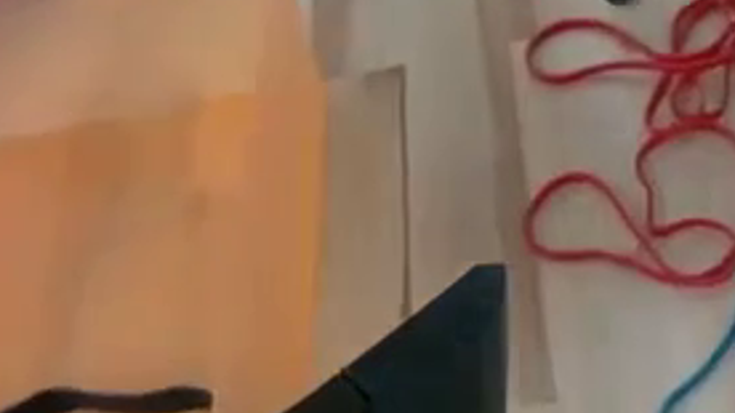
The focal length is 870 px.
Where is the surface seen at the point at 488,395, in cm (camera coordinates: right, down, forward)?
(1.2, 1.9, 8.6)

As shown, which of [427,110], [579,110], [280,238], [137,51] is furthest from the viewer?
[137,51]

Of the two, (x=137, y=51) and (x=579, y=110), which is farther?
(x=137, y=51)

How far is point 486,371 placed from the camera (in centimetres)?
8.3

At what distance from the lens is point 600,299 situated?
0.875 feet

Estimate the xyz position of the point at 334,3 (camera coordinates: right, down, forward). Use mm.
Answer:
(-13, -91, 392)

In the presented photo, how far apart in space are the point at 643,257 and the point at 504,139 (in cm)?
7.3

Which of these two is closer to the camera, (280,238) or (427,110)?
(280,238)

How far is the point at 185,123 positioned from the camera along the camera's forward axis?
14.71 inches

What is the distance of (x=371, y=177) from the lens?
0.33m

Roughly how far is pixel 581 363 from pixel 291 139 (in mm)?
127

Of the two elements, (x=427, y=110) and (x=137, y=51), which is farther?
(x=137, y=51)

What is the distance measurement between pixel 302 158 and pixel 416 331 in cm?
23.4

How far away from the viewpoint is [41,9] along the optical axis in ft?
1.16

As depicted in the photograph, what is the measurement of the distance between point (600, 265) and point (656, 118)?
0.06 metres

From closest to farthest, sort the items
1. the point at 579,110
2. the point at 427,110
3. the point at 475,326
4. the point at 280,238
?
the point at 475,326 → the point at 280,238 → the point at 579,110 → the point at 427,110

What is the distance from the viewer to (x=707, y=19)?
317mm

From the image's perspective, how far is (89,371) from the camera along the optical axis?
31.6 cm

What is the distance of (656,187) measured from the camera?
0.28 m

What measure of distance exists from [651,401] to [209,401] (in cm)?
13.6

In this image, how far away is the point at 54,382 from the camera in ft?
1.04

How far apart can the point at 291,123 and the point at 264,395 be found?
102 mm

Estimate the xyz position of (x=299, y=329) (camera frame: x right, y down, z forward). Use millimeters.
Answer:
(-20, 38, 287)
